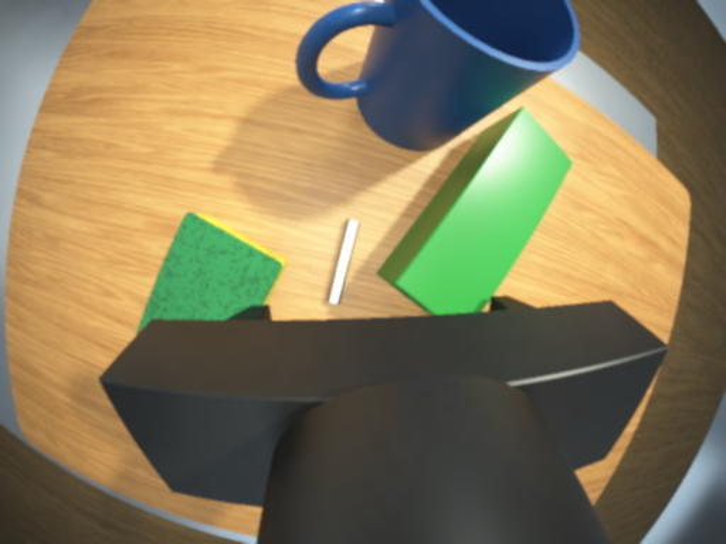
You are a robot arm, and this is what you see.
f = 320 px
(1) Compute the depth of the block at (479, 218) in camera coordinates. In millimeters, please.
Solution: 151 mm
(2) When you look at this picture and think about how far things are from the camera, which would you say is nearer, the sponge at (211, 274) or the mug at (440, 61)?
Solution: the mug
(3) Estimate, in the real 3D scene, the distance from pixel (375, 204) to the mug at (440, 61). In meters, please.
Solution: 0.106 m
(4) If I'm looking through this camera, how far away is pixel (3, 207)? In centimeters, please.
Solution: 14.6 cm
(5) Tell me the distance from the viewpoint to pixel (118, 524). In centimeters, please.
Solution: 96.2 cm
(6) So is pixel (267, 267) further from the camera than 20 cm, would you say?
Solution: no
